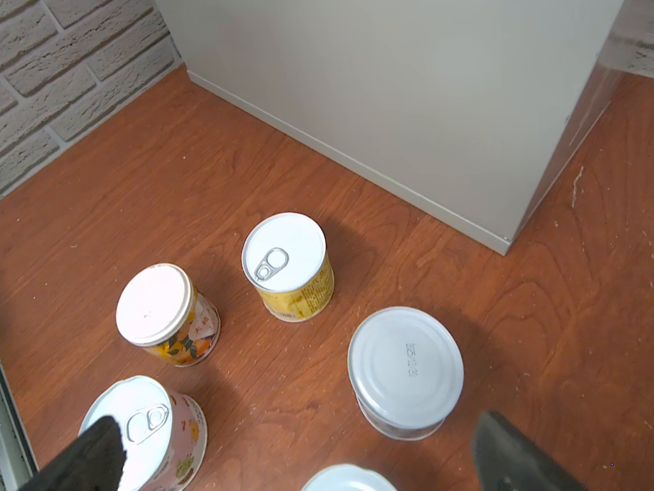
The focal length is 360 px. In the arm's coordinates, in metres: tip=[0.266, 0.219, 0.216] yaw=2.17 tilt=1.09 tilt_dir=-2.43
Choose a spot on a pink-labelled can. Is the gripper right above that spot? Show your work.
Pink-labelled can: pixel (161, 419)
Where the gripper would land: (347, 467)
Error right in the image ≈ -0.131 m
Error up in the image ≈ 0.030 m
Image right, in the arm's axes = (cos(yaw), sin(yaw)) = (cos(2.17), sin(2.17)) = (-0.564, 0.826)
Image up, in the arm's axes = (-sin(yaw), cos(yaw)) = (-0.826, -0.564)
Move = error right · image right + error up · image up = -0.131 · (-0.564, 0.826) + 0.030 · (-0.826, -0.564) = (0.049, -0.125) m
Target = tip + move = (0.266, 0.219) + (0.049, -0.125) = (0.315, 0.094) m
Distance to move = √(0.049² + (-0.125)²) = 0.134 m
Lined up (within 0.02 m)? 0.134 ≥ 0.02, so no
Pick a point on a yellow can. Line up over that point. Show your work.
Yellow can: pixel (284, 258)
Where the gripper would land: (347, 467)
Error right in the image ≈ -0.042 m
Error up in the image ≈ 0.145 m
Image right, in the arm's axes = (cos(yaw), sin(yaw)) = (cos(2.17), sin(2.17)) = (-0.564, 0.826)
Image up, in the arm's axes = (-sin(yaw), cos(yaw)) = (-0.826, -0.564)
Move = error right · image right + error up · image up = -0.042 · (-0.564, 0.826) + 0.145 · (-0.826, -0.564) = (-0.096, -0.116) m
Target = tip + move = (0.266, 0.219) + (-0.096, -0.116) = (0.170, 0.103) m
Distance to move = √((-0.096)² + (-0.116)²) = 0.151 m
Already lined up (within 0.02 m)? 0.151 ≥ 0.02, so no
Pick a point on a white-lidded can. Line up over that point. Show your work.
White-lidded can: pixel (404, 360)
Where the gripper would land: (347, 467)
Error right in the image ≈ 0.044 m
Error up in the image ≈ 0.057 m
Image right, in the arm's axes = (cos(yaw), sin(yaw)) = (cos(2.17), sin(2.17)) = (-0.564, 0.826)
Image up, in the arm's axes = (-sin(yaw), cos(yaw)) = (-0.826, -0.564)
Move = error right · image right + error up · image up = 0.044 · (-0.564, 0.826) + 0.057 · (-0.826, -0.564) = (-0.072, 0.004) m
Target = tip + move = (0.266, 0.219) + (-0.072, 0.004) = (0.194, 0.223) m
Distance to move = √((-0.072)² + 0.004²) = 0.072 m
Already lined up (within 0.02 m)? 0.072 ≥ 0.02, so no
